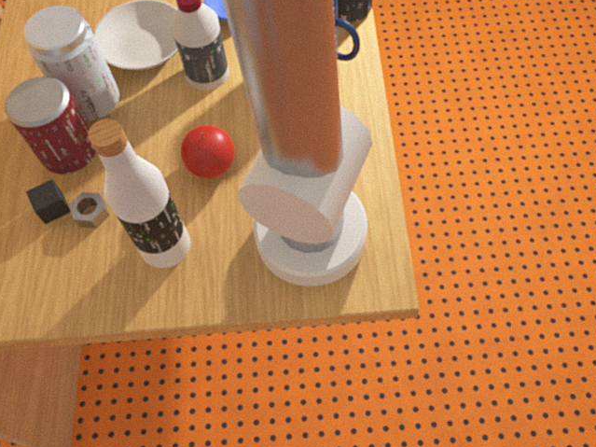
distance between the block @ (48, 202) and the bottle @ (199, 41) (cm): 27
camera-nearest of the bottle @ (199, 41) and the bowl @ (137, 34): bottle
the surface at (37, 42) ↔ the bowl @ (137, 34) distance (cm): 21
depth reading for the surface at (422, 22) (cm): 192
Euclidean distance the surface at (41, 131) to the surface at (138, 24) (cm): 28
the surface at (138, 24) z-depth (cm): 94
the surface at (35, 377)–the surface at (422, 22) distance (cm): 143
